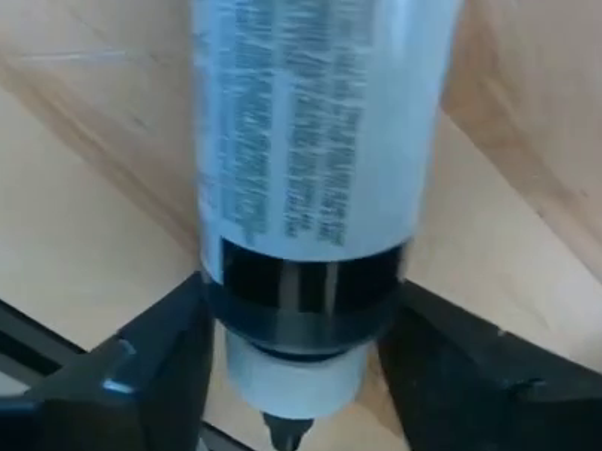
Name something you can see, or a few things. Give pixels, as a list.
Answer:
- dark band (295,299)

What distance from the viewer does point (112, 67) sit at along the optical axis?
0.254 feet

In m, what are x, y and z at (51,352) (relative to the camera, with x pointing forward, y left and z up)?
(0.104, 0.056, -0.028)

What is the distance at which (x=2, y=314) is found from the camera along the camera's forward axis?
98 millimetres

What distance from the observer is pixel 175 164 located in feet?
0.285

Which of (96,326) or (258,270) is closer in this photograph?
(258,270)

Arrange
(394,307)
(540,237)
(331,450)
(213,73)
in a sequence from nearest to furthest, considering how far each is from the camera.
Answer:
1. (213,73)
2. (394,307)
3. (540,237)
4. (331,450)

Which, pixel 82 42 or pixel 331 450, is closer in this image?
pixel 82 42

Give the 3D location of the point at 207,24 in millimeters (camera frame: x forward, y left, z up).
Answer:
(60, 12, 25)

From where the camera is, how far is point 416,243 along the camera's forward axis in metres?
0.101

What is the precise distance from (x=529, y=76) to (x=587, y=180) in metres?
0.026

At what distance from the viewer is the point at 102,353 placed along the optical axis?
67mm

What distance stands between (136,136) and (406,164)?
4.7cm

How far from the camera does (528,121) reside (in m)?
0.090

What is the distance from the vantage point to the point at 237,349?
84 millimetres

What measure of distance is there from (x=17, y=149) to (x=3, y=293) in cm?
3.1

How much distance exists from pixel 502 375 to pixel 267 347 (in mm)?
33

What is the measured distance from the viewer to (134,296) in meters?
0.097
